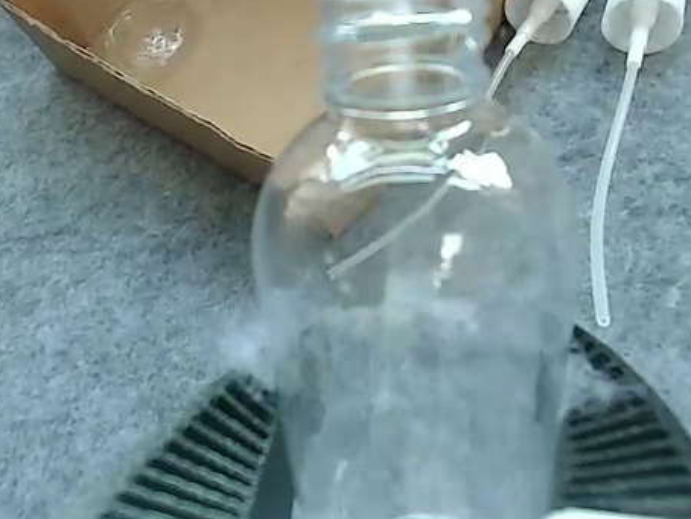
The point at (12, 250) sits 240 mm from the camera.
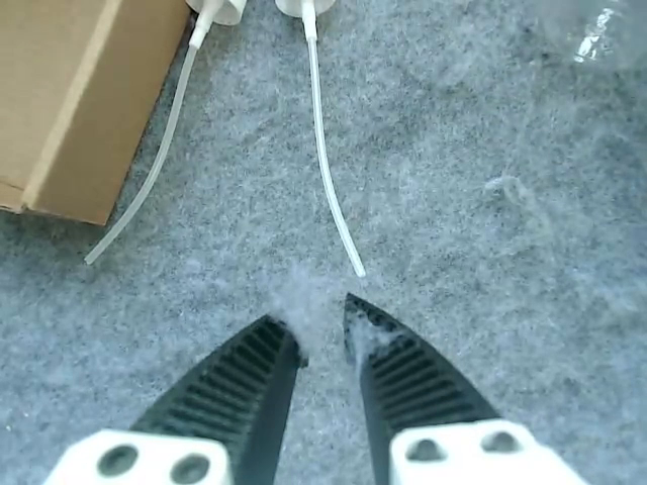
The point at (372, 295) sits 166 mm from the camera.
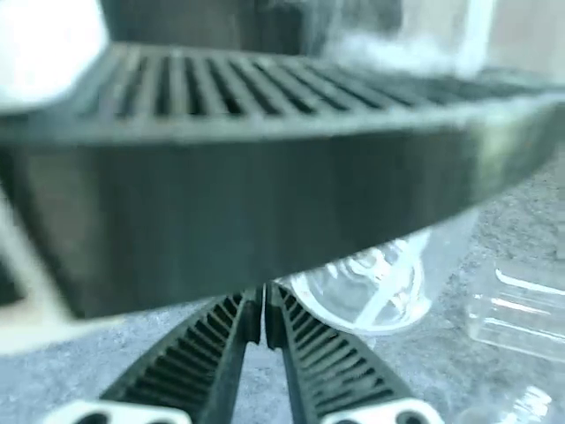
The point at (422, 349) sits 204 mm from the camera.
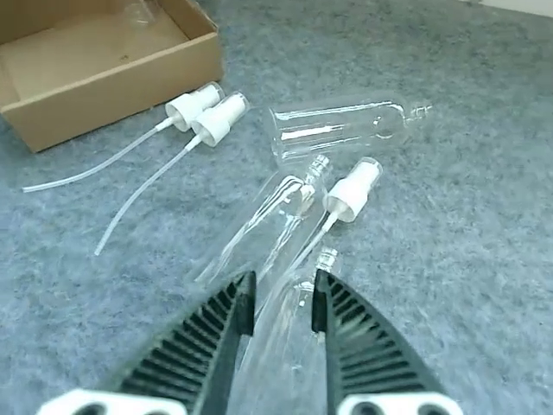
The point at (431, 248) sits 236 mm from the camera.
